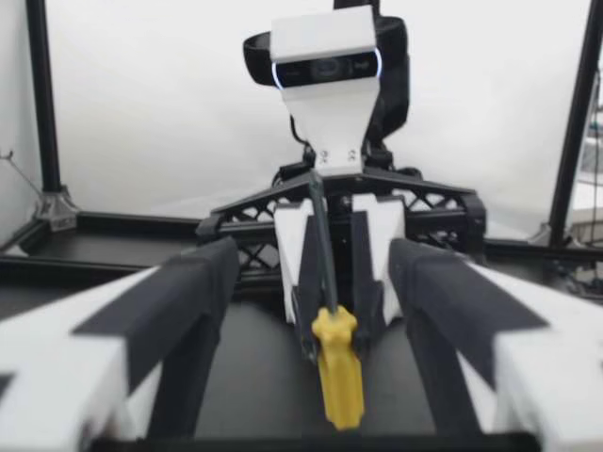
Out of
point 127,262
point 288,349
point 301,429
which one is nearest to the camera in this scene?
point 301,429

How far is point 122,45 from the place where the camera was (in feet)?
2.72

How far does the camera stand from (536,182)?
87.1 centimetres

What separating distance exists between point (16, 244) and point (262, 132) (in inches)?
14.52

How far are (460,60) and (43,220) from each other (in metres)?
0.63

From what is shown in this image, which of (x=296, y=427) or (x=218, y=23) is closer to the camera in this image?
(x=296, y=427)

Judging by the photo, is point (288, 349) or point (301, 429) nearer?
point (301, 429)

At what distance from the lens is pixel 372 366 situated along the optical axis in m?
0.58

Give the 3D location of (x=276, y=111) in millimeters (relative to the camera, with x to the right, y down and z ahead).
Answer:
(-65, -165, 890)

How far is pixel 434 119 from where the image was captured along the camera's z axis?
34.63 inches

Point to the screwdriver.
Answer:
(337, 372)

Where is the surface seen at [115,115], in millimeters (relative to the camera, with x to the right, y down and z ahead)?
(-294, -155, 862)

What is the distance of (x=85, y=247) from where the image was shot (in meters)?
0.81

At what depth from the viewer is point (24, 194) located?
820 millimetres

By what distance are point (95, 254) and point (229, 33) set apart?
0.35 metres

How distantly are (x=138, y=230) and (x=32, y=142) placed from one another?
7.23 inches

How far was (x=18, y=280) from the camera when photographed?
2.324 ft

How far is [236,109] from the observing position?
88.2 centimetres
